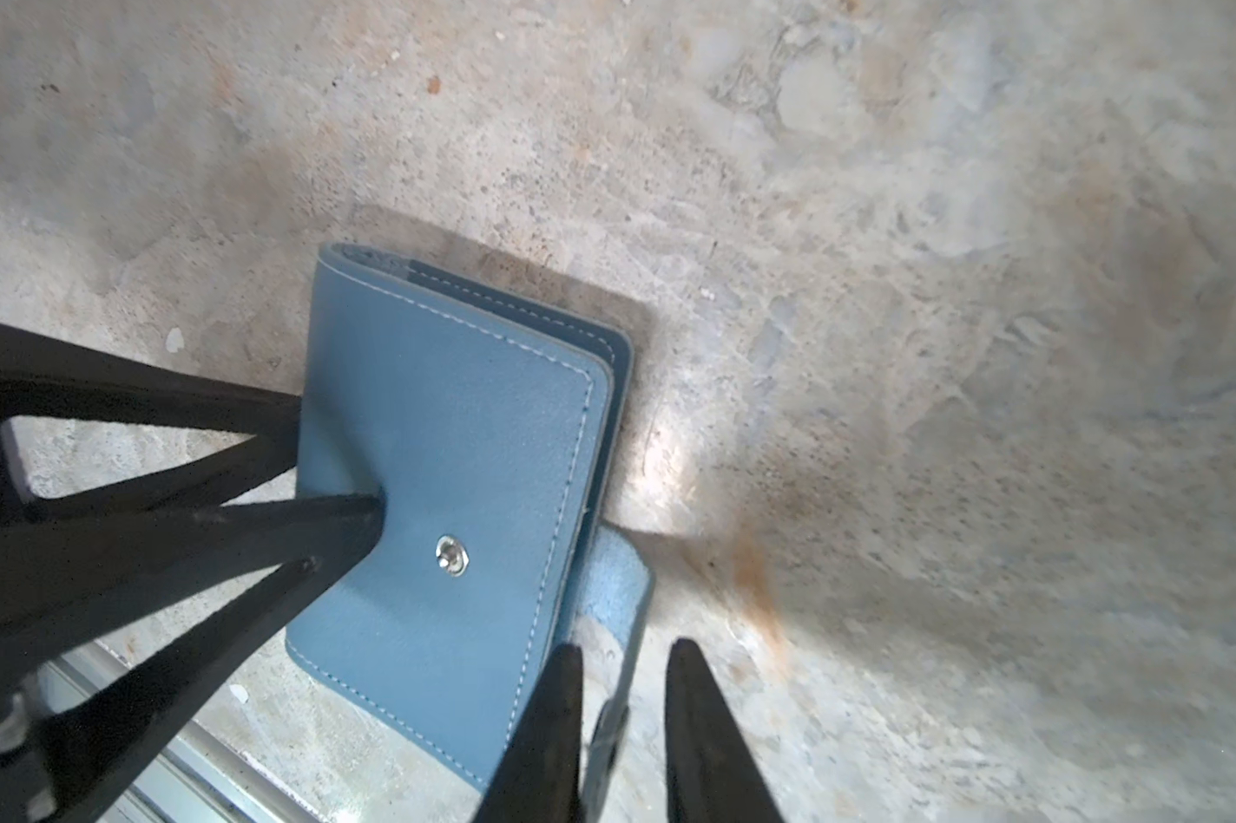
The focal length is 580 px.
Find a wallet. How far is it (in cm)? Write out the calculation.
Location: (467, 387)
Edge pixels: (451, 768), (496, 289)
Size in pixels = sqrt((496 - 451)**2 + (768 - 289)**2) = 481 px
True size ~ 10.6 cm
Depth = focal length * true size / size in pixels = 580 * 10.6 / 481 = 12.8 cm
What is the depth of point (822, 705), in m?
0.118
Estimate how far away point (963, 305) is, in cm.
9.8
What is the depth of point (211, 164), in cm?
16.0
